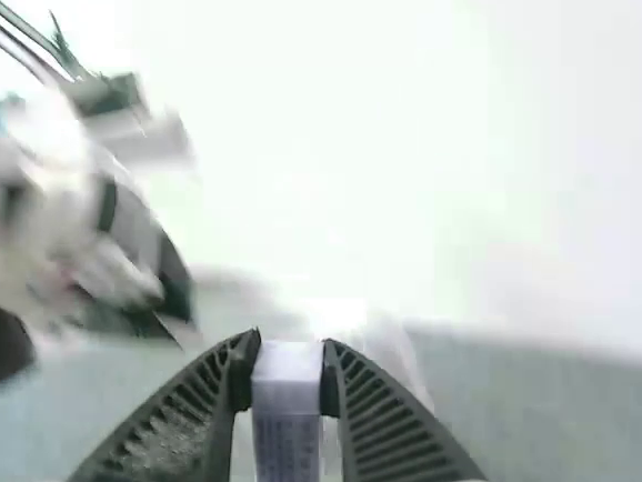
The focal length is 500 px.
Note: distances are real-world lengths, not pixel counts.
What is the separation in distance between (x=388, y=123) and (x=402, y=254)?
148mm

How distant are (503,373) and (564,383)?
5.5 centimetres

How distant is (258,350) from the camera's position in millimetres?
124

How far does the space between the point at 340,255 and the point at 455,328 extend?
0.162 m

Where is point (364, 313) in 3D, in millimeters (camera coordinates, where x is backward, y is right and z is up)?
(-634, 56, -92)

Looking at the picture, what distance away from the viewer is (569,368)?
48.4cm

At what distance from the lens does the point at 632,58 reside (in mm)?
390

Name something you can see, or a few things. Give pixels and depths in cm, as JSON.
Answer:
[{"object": "small white eraser block", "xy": [287, 405], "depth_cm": 11.6}]

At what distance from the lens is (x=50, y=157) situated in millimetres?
210

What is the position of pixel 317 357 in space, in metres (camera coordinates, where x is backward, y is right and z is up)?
(-0.122, -0.001, -0.028)

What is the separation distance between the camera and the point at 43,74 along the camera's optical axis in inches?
44.66

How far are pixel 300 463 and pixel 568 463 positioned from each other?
1.144 ft

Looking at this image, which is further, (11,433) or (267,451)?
(11,433)

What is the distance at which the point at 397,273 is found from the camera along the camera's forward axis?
58.6 cm

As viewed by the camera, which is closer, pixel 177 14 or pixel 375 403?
pixel 375 403

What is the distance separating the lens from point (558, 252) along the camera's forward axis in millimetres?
477

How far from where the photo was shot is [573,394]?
1.484 feet

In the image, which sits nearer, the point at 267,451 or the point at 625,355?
the point at 267,451
